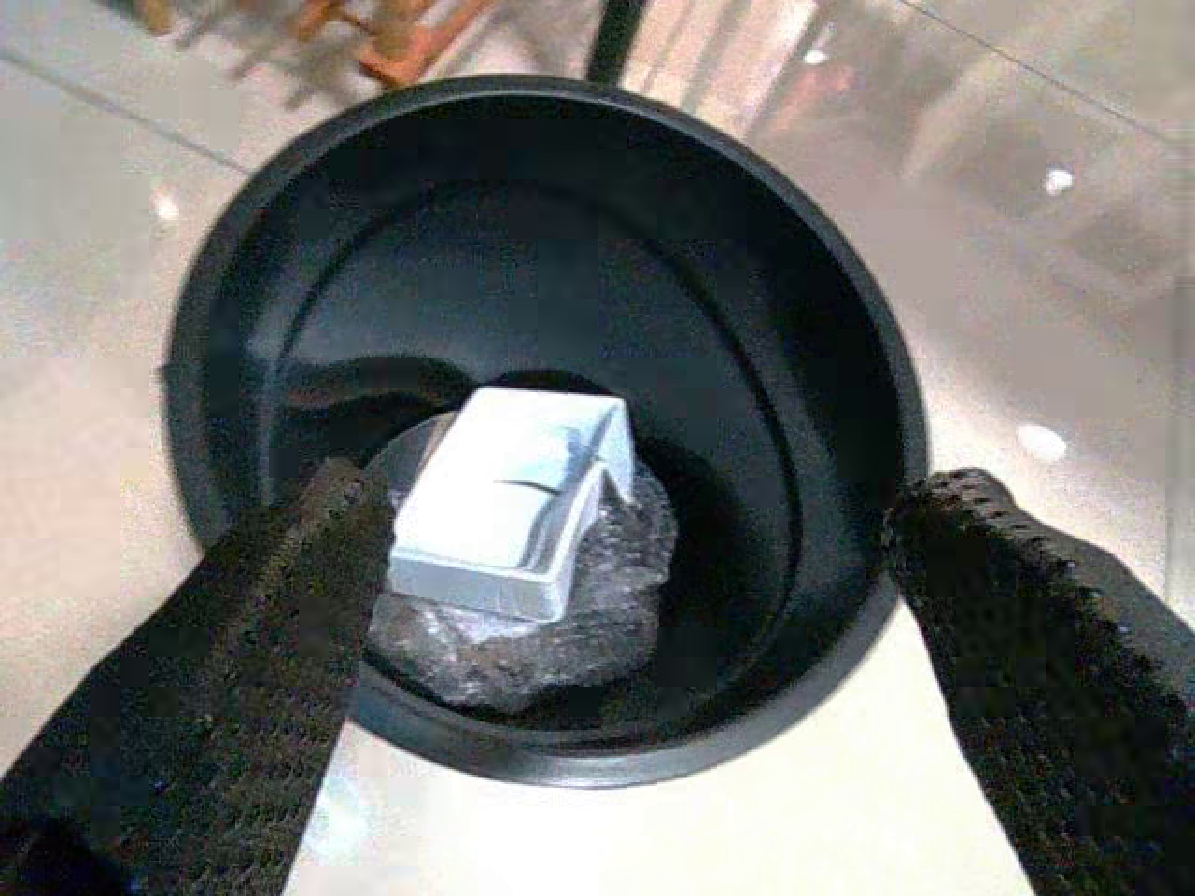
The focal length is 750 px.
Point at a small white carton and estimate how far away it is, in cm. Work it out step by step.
Pixel: (501, 497)
Opposite edges: (498, 616), (530, 390)
Apparent size = √((530 − 498)² + (616 − 390)²) = 228 px
True size ≈ 12.0 cm
Distance = focal length × true size ÷ apparent size = 750 × 12.0 ÷ 228 = 39.5 cm
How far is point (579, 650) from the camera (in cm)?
35.0
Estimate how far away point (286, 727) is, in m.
0.070
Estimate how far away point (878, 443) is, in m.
0.262
